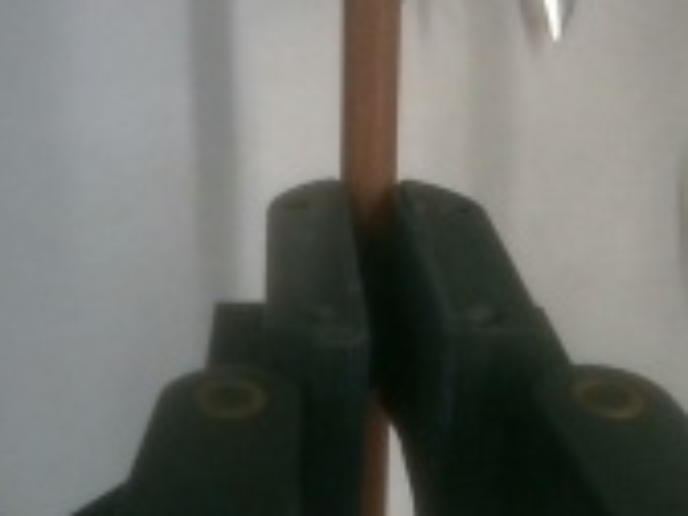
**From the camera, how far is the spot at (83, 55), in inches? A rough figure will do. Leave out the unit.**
6

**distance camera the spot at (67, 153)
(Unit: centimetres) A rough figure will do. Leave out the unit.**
15

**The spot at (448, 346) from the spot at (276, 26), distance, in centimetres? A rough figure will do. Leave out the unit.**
10

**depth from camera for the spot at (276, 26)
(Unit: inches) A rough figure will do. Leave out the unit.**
6

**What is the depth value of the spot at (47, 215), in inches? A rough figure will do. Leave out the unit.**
6

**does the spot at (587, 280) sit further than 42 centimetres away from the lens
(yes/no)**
no

